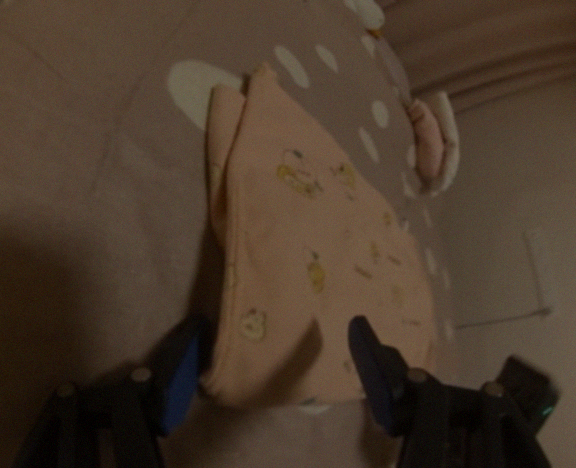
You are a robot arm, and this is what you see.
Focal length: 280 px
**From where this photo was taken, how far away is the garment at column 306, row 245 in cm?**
16.1

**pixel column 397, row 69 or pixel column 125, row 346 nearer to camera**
pixel column 125, row 346

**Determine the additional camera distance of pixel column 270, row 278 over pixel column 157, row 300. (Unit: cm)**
2.8

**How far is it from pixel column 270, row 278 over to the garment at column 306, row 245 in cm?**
4.3

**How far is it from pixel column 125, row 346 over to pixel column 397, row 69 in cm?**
135.0

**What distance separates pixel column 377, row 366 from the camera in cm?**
8.1

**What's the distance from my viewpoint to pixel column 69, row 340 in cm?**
6.5

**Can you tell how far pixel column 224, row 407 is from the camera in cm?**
10.0

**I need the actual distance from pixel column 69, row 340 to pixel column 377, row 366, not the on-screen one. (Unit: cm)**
10.4

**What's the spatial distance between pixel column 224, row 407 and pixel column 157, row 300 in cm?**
5.4

